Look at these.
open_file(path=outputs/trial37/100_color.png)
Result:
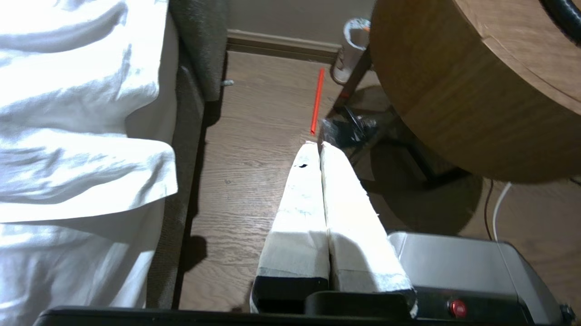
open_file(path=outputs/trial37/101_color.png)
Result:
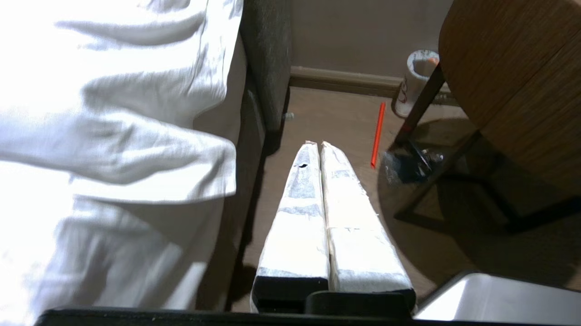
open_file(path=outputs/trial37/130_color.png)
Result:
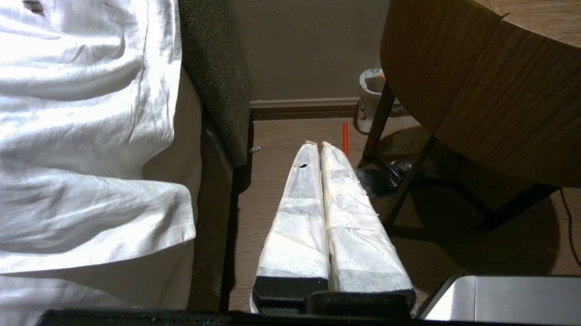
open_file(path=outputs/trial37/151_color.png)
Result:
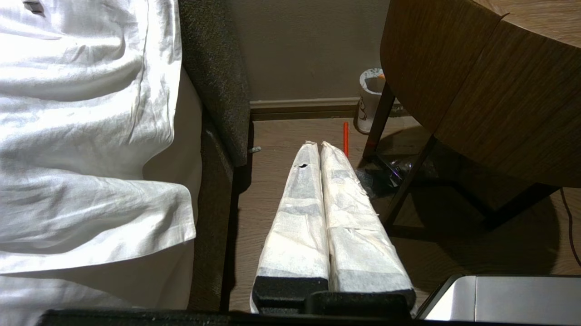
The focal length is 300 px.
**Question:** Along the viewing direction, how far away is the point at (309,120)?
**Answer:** It's roughly 1020 mm from the lens.

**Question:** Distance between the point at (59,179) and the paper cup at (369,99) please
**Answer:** approx 737 mm

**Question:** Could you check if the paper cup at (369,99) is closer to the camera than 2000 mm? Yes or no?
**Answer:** Yes

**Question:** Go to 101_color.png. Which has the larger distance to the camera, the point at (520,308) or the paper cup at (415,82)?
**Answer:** The paper cup at (415,82).

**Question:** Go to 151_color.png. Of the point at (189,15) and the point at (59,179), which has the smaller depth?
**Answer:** The point at (59,179) is nearer the lens.

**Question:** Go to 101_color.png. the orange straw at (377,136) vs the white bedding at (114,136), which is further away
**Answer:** It's the orange straw.

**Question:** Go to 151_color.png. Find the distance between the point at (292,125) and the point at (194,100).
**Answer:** 555 mm

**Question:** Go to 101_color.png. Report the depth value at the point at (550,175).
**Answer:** I'd estimate 331 mm.

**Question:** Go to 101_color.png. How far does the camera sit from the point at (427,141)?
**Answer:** Roughly 886 mm.

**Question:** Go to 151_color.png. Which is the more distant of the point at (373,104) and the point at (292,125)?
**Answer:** The point at (292,125) lies farther out.

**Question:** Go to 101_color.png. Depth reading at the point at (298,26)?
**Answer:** About 789 mm from the camera.

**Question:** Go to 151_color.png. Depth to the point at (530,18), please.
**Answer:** Roughly 241 mm.

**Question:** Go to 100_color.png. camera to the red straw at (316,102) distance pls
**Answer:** The camera is 931 mm from the red straw at (316,102).

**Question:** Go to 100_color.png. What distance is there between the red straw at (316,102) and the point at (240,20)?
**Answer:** Approximately 325 mm.

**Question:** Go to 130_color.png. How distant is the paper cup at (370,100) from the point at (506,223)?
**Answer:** That's roughly 493 mm.

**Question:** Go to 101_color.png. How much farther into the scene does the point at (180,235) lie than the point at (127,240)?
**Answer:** Approximately 66 mm.

